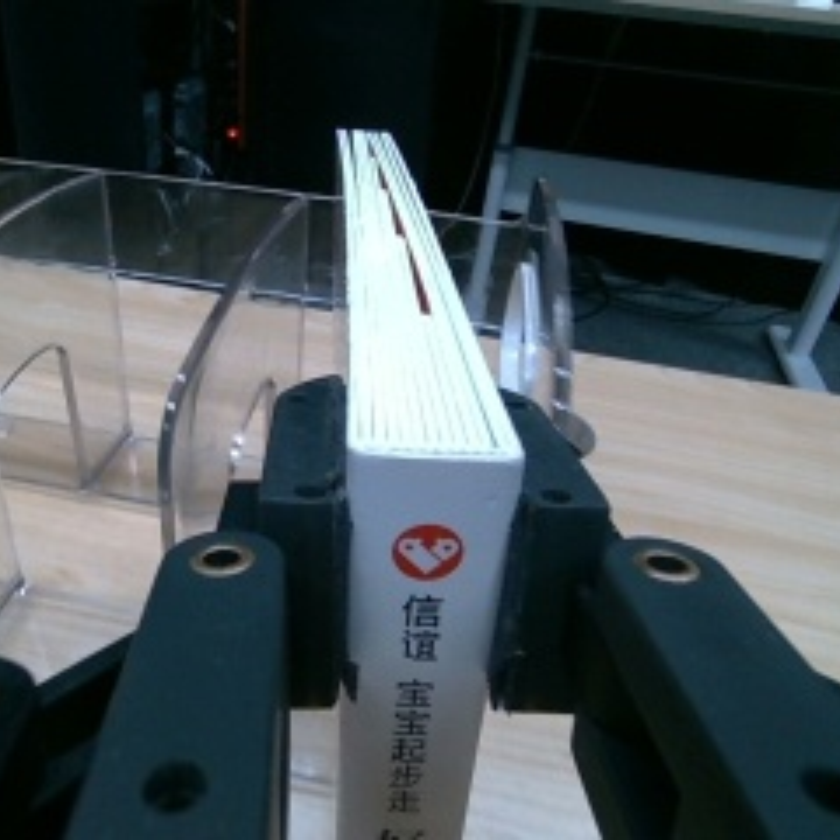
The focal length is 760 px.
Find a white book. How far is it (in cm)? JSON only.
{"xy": [435, 456], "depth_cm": 7.5}
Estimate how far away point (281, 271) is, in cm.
25.2
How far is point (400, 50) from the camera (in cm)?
132.9
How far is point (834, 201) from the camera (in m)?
1.56
